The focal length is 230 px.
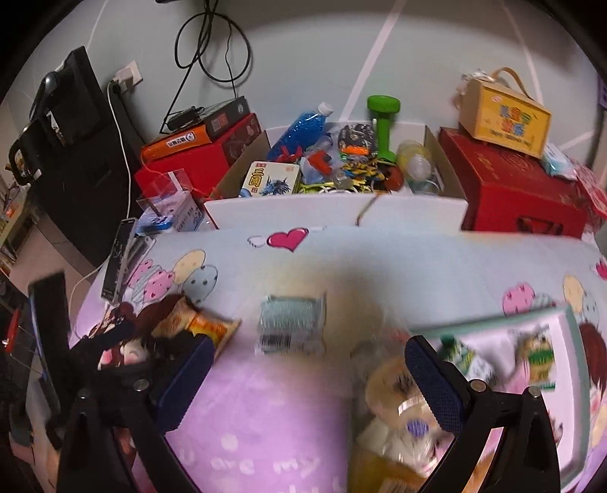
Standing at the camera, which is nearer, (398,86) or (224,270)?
(224,270)

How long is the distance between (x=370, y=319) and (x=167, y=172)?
1.721 feet

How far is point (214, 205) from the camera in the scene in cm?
35.5

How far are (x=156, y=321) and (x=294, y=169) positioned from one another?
0.355 m

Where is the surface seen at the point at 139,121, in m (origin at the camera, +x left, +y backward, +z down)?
(0.564, -0.515, -0.491)

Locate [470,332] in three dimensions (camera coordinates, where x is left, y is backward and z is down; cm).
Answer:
(-16.1, -18.2, 6.3)

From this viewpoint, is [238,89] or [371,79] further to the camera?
[238,89]

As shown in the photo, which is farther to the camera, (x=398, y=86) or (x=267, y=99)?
(x=267, y=99)

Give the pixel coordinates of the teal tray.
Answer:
(569, 315)

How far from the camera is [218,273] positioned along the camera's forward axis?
305 mm

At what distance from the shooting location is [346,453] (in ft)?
0.519

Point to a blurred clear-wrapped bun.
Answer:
(395,391)

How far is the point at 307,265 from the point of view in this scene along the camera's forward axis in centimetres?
28.8

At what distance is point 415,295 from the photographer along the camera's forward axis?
239mm

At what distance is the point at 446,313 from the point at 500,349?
0.263 feet

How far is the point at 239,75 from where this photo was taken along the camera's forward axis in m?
0.393

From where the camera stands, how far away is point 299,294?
0.265 meters

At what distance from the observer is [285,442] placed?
17.3cm

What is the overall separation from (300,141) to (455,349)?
0.486 meters
